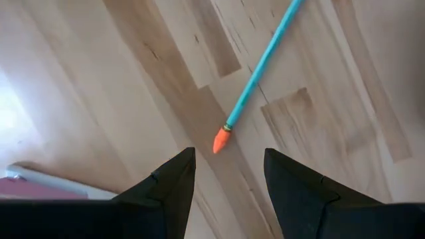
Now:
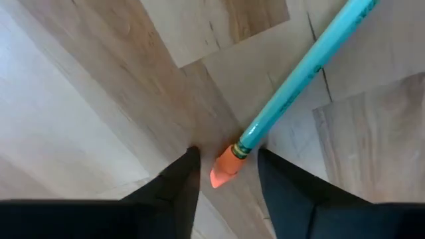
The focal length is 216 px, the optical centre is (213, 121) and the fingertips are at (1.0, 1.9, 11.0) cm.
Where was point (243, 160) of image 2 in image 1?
[229, 133]
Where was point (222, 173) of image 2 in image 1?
[220, 143]
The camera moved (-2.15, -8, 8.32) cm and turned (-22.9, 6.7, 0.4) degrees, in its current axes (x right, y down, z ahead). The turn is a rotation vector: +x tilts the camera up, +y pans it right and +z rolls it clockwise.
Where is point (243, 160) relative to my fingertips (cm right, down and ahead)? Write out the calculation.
Match in image 1: (229, 133)
Lens distortion: small
With the camera's turn undone = (229, 133) rotated by (22.9, -6.7, -0.4) degrees = (203, 44)
Shift in y = 44 − 160 = -116 px
Pixels from centre = 44 − 121 = -77 px
Depth = (focal length × move down − pixels from centre × move ahead) ÷ shift = (216 × (-8) − (-77) × 8.32) ÷ (-116) = (-1728 − (-640.64)) ÷ (-116) = -1087.36 ÷ (-116) = 9.4 cm
Right of the camera = (x − centre x) × depth ÷ focal length = (243 − 213) × 9.4 ÷ 216 = 1.3 cm
Down from the camera = (y − centre y) × depth ÷ focal length = (160 − 121) × 9.4 ÷ 216 = 1.7 cm
From the fingertips = (right, down, depth) − fingertips = (1.3, 1.7, 9.4) − (1.0, 1.9, 11.0) = (0.3, -0.2, -1.6) cm
Would the fingertips close on that exact spot? yes
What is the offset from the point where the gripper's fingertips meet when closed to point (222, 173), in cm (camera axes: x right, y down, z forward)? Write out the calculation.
Match in image 1: (220, 143)
Lens distortion: small
With the camera's turn undone = (220, 143) rotated by (22.9, -6.7, -0.4) degrees = (194, 54)
Shift in y = 54 − 173 = -119 px
Pixels from centre = 54 − 121 = -67 px
Depth = (focal length × move down − pixels from centre × move ahead) ÷ shift = (216 × (-8) − (-67) × 8.32) ÷ (-119) = (-1728 − (-557.44)) ÷ (-119) = -1170.56 ÷ (-119) = 9.8 cm
Right of the camera = (x − centre x) × depth ÷ focal length = (222 − 213) × 9.8 ÷ 216 = 0.4 cm
Down from the camera = (y − centre y) × depth ÷ focal length = (173 − 121) × 9.8 ÷ 216 = 2.4 cm
From the fingertips = (right, down, depth) − fingertips = (0.4, 2.4, 9.8) − (1.0, 1.9, 11.0) = (-0.6, 0.5, -1.2) cm
Would the fingertips close on that exact spot? yes
